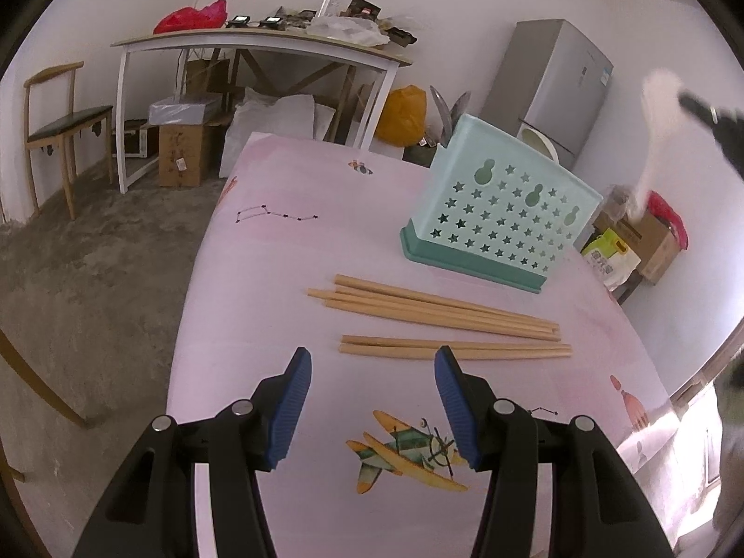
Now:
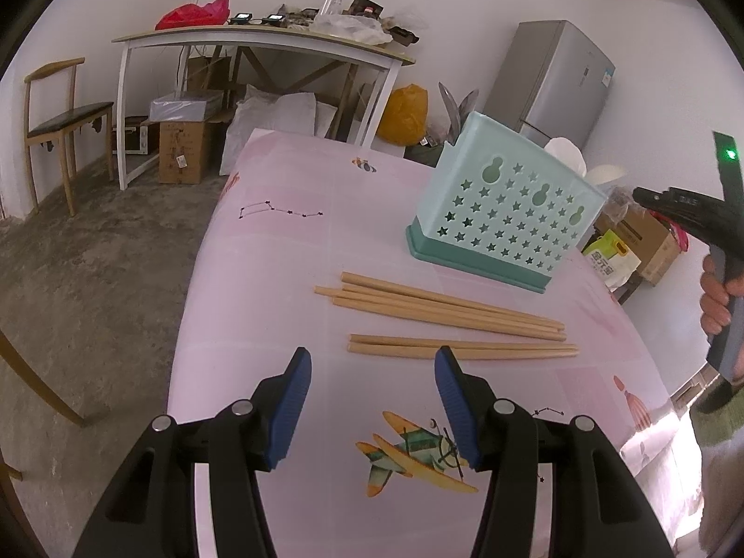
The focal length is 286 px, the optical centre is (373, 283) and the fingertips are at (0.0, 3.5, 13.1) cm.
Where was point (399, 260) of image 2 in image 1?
[393, 262]
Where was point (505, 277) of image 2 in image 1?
[500, 278]
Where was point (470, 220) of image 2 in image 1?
[463, 221]
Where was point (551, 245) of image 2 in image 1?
[545, 246]
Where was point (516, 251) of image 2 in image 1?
[510, 251]
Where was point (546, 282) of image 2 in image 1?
[542, 282]
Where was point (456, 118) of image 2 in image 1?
[448, 121]
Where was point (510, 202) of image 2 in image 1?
[503, 204]
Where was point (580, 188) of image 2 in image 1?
[574, 188]
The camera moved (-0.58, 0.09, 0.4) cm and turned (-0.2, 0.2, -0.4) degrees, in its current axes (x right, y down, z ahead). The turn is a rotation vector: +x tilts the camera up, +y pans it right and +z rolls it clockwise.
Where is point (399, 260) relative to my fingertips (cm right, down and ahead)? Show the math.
In image 1: (393, 262)
Lens distortion: small
With the camera's turn undone = (393, 262) rotated by (0.2, -0.2, 0.4) degrees = (392, 261)
Parallax in x = 392 - 399 = -7 px, too small to triangulate
Depth by eye ≈ 25.3 cm
Right of the camera = (x - centre x) × depth / focal length = (399 - 373) × 25.3 / 286 = 2.3 cm
Down from the camera = (y - centre y) × depth / focal length = (260 - 283) × 25.3 / 286 = -2.0 cm
From the fingertips = (right, down, depth) - fingertips = (2.3, -2.0, 25.3) - (0.0, 3.5, 13.1) = (2.3, -5.5, 12.2) cm
Would closing now pinch that exact spot? no
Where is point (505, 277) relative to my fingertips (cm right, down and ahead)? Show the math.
In image 1: (500, 278)
Lens distortion: small
With the camera's turn undone = (500, 278) rotated by (0.2, -0.2, 0.4) degrees = (499, 278)
Parallax in x = 499 - 505 = -6 px, too small to triangulate
Depth by eye ≈ 28.7 cm
Right of the camera ≈ 14.3 cm
Down from the camera ≈ -0.6 cm
From the fingertips = (right, down, depth) - fingertips = (14.3, -0.6, 28.7) - (0.0, 3.5, 13.1) = (14.3, -4.1, 15.6) cm
Would closing now pinch that exact spot? no
